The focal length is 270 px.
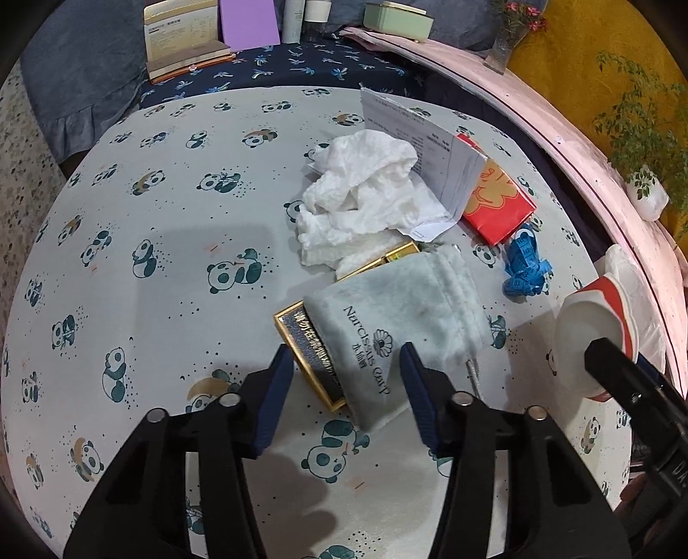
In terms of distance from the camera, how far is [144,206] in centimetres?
16.5

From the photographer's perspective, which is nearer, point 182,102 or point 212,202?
point 212,202

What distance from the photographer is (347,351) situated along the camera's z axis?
0.382 feet

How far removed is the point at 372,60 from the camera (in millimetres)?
529

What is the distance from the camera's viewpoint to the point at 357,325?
0.404 ft

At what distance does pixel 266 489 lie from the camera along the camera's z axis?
9.7 centimetres

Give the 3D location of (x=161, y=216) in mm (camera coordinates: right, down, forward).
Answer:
(-139, -47, 162)

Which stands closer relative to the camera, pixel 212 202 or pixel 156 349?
pixel 156 349

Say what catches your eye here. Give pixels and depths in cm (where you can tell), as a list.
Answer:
- gold-edged box (309,348): 12.0 cm
- open booklet (182,34)
- red envelope (499,207): 17.5 cm
- blue tape measure (526,266): 17.1 cm
- purple card (247,23)
- pale panda-print cloth (172,266): 14.4 cm

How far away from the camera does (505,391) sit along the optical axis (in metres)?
0.138

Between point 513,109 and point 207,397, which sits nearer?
point 207,397

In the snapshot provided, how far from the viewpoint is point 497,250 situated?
194 millimetres

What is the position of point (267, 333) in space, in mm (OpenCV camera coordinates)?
(-42, 30, 136)

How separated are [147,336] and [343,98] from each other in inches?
13.20

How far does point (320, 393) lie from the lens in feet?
0.383

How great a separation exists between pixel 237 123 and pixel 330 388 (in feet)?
0.885

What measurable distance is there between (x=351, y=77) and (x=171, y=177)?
487mm

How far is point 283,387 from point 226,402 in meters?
0.028
